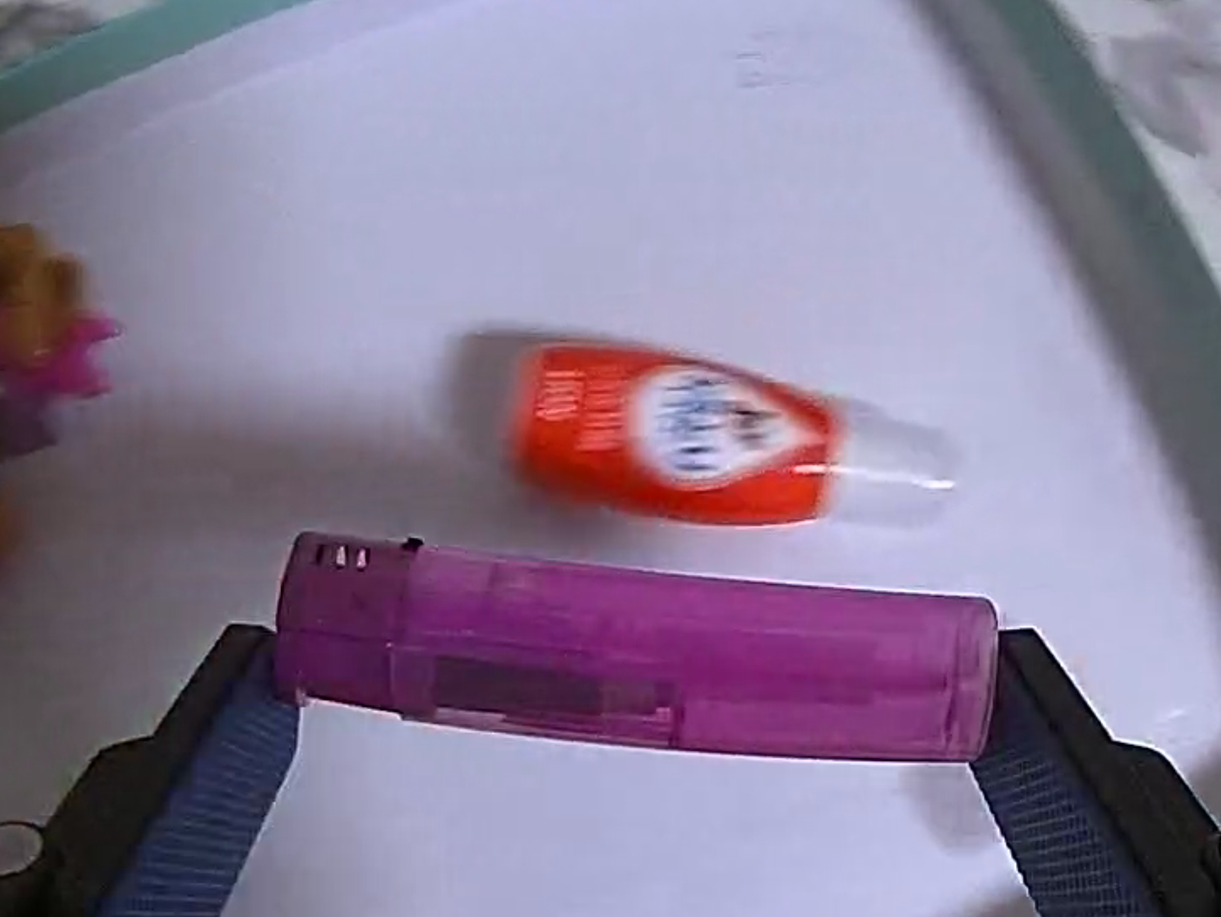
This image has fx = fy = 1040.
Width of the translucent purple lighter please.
1.8 cm.
